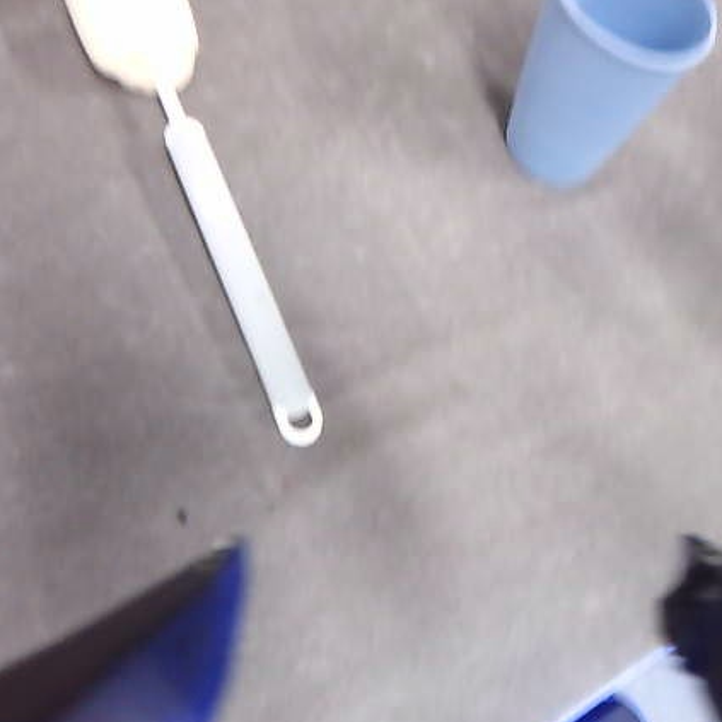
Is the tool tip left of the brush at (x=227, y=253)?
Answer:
No.
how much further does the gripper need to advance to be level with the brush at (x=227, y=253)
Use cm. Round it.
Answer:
24 centimetres along the approach axis.
